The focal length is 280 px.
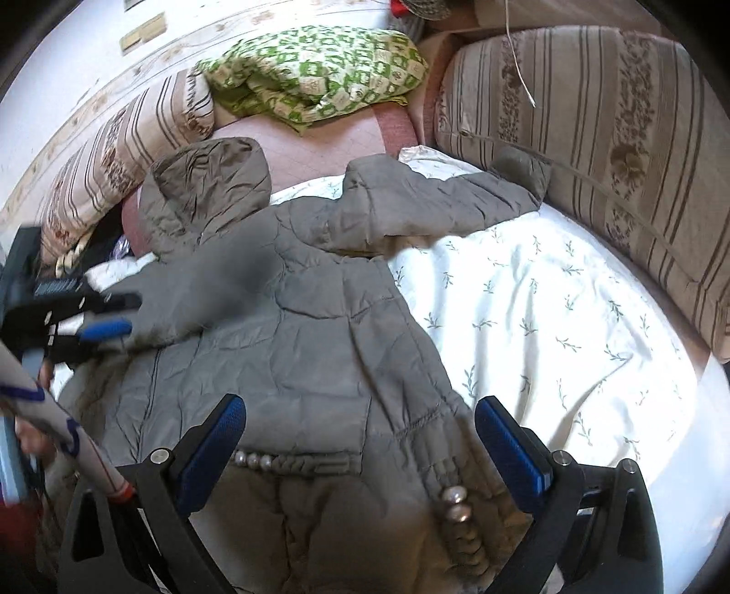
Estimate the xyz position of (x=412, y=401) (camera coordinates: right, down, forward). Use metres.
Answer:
(0.028, 0.047, 0.145)

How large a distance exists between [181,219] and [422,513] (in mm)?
574

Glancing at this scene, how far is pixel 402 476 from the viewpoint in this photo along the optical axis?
12.4cm

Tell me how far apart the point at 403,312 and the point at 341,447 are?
9.8 cm

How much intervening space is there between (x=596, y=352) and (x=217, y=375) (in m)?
0.318

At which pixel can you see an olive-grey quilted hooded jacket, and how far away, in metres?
[320,347], 0.203 metres

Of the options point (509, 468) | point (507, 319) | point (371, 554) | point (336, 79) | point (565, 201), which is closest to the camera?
point (509, 468)

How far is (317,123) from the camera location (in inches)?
20.44

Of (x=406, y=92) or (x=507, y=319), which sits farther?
(x=406, y=92)

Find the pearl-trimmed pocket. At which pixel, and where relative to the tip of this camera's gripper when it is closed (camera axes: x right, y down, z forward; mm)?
(292,462), offset (-41, 49, 15)

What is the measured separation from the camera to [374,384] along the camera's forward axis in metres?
0.165

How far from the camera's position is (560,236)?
287 millimetres

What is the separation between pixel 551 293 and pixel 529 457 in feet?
0.735

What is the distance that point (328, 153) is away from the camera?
0.556 meters

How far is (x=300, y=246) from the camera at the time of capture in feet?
1.098

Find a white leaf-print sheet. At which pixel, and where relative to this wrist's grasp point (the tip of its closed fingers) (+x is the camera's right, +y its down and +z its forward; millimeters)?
[548,320], offset (160, -32, 73)

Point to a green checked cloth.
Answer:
[315, 69]

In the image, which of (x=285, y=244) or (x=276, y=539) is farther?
(x=285, y=244)

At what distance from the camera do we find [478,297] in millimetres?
250

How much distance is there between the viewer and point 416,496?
113 mm

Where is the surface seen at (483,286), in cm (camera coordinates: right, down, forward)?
(12.3, -2.9, 26.1)
